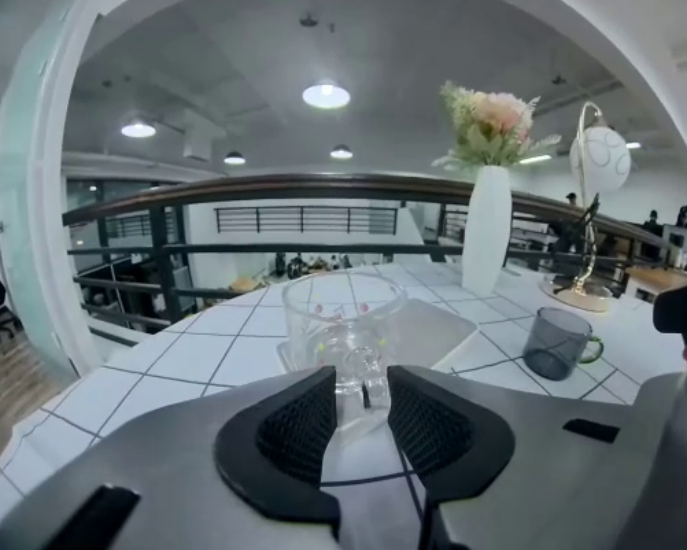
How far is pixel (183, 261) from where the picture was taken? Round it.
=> From the lens, pixel (183, 261) is about 4.68 meters away.
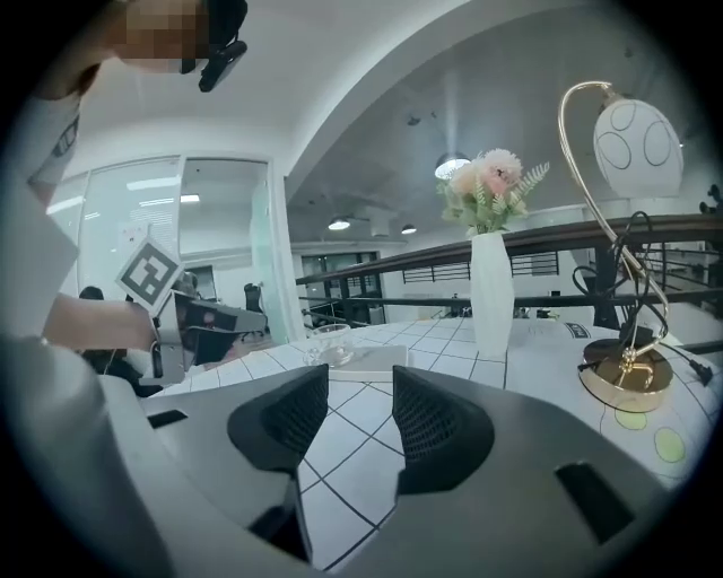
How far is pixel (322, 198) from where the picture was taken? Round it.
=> From the lens, pixel (322, 198) is about 4.00 meters away.
